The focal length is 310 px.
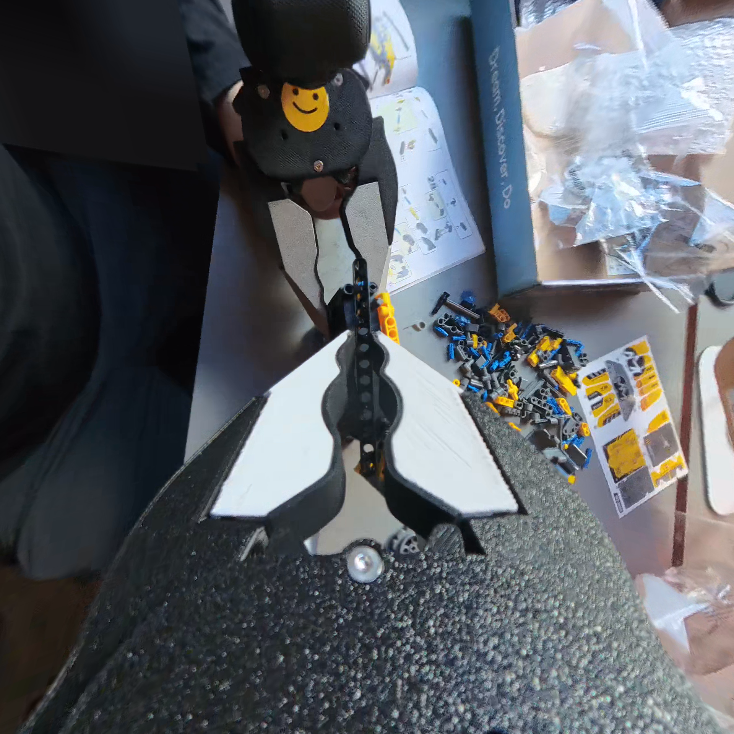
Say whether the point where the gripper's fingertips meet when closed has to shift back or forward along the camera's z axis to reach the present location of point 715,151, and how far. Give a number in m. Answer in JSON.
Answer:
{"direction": "forward", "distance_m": 0.178}

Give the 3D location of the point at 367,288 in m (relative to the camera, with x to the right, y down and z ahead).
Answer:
(0.000, -0.041, 0.161)

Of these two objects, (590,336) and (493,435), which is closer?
(493,435)

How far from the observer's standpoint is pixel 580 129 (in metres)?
0.344

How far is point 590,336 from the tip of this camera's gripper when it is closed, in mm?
347

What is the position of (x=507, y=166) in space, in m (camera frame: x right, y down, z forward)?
(0.135, -0.193, 0.297)

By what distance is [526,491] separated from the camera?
0.068m

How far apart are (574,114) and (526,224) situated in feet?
0.599

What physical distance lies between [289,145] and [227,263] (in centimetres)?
12.9

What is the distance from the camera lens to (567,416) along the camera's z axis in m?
0.347

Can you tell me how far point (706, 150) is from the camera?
33.1cm

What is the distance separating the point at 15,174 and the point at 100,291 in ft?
0.344

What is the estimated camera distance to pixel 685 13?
342 millimetres

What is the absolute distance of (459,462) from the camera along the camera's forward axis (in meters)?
0.075

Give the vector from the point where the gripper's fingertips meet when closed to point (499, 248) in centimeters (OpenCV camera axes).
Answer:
(13.8, -10.9, 16.7)

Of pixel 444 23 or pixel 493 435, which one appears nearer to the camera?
pixel 493 435

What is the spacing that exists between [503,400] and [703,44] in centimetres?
41.1

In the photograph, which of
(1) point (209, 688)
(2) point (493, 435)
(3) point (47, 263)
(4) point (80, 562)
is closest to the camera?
(1) point (209, 688)

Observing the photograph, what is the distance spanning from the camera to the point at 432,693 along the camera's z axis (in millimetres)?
39

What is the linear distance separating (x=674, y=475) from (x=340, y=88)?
0.556m

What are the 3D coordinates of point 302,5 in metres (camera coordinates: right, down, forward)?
(-0.019, -0.108, 0.092)

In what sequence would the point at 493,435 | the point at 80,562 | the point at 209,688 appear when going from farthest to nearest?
the point at 80,562
the point at 493,435
the point at 209,688

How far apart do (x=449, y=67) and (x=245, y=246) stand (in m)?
0.293

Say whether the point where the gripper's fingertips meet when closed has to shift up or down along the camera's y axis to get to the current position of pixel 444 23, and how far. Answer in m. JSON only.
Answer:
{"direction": "up", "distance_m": 0.353}

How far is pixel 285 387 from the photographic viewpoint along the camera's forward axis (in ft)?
0.326

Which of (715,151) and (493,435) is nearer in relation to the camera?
(493,435)

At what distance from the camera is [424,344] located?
1.040 feet
